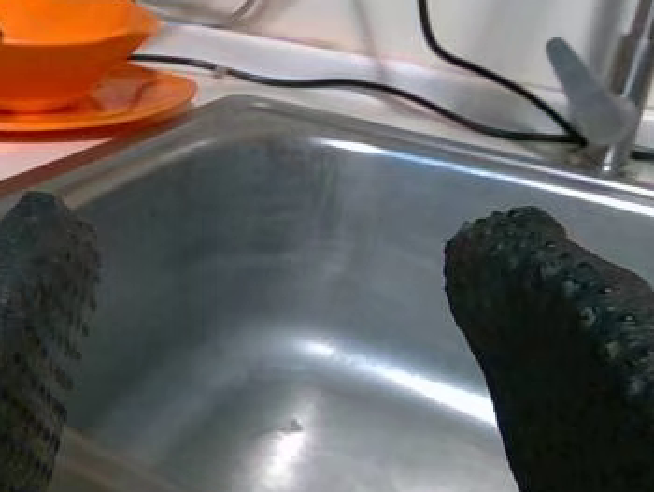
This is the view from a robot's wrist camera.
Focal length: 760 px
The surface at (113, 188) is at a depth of 14.8 inches.
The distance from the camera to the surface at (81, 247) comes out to 3.7 inches.
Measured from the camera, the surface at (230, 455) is 18.4 inches away.
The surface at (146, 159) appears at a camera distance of 16.1 inches.
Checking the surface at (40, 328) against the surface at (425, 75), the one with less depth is the surface at (40, 328).
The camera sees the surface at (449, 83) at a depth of 22.5 inches.
